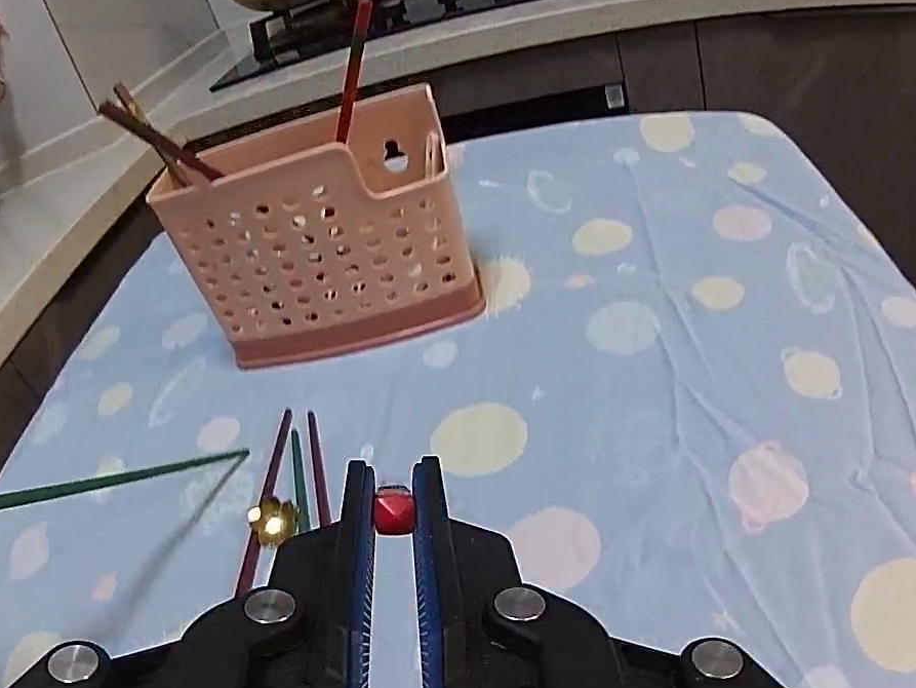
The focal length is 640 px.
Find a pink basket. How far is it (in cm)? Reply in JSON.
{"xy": [320, 249], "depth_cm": 38.8}
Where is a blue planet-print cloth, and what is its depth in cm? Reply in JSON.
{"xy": [713, 420], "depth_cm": 29.7}
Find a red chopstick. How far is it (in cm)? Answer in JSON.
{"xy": [354, 63], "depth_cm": 35.4}
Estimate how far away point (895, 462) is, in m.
0.236
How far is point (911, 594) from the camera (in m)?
0.188
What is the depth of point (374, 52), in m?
0.860
